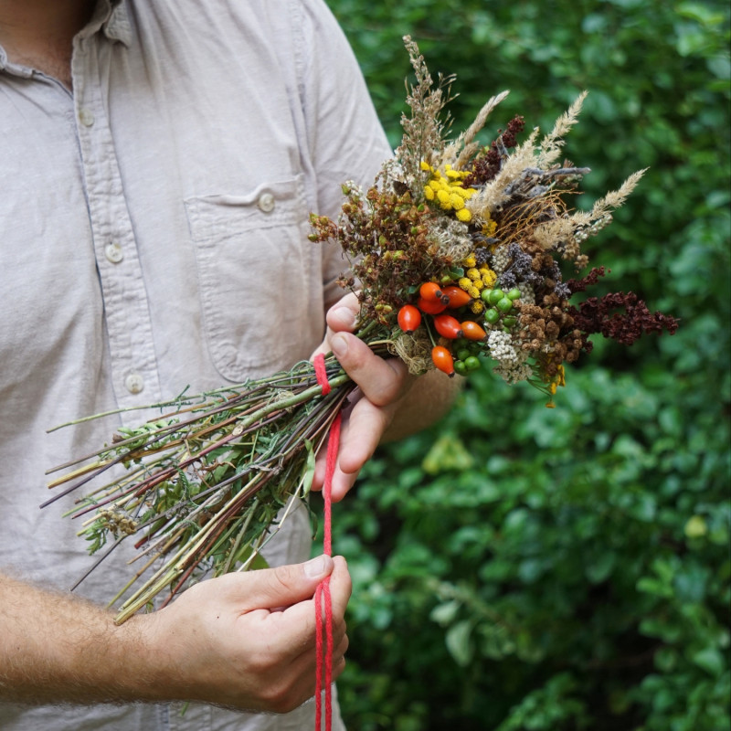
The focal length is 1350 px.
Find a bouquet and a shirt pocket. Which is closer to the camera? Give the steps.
Bouquet: at (416, 306), depth: about 83.2 cm
Shirt pocket: at (254, 277), depth: about 94.4 cm
Compare the depths: 83.2 < 94.4
Closer: bouquet
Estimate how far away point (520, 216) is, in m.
0.836
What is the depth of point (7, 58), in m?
0.884
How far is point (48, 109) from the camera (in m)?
0.896
